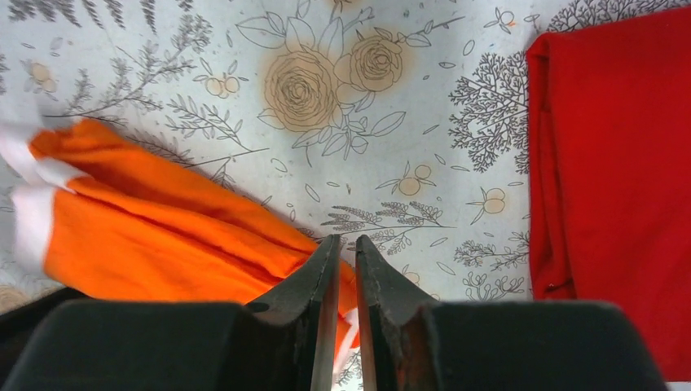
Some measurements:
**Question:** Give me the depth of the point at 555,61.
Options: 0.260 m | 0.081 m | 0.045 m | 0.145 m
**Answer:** 0.145 m

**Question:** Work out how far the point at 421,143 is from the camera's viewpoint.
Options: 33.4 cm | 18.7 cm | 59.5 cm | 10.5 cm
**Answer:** 18.7 cm

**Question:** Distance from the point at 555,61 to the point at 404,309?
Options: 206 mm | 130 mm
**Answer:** 130 mm

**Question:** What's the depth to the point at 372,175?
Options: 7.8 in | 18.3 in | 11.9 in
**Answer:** 7.8 in

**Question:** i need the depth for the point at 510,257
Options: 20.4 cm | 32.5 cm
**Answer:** 20.4 cm

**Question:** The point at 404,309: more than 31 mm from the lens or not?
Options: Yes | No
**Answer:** Yes

